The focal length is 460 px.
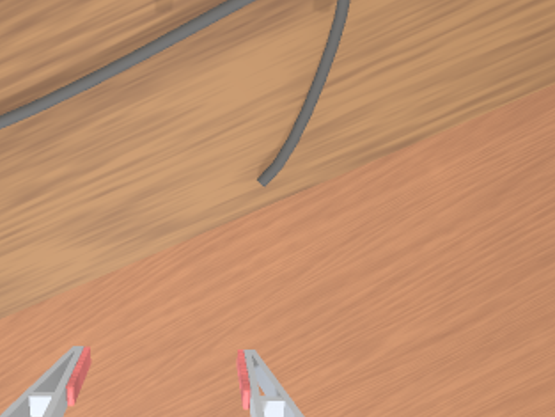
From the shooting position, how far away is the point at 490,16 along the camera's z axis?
0.733ft

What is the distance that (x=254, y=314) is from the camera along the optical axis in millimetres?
232

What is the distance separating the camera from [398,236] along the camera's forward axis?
0.781 ft

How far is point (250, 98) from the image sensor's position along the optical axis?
0.21 m

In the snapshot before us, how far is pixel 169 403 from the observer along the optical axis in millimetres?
233

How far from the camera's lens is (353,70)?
0.22 metres

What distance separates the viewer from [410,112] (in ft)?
0.74

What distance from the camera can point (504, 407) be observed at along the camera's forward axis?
0.27 metres
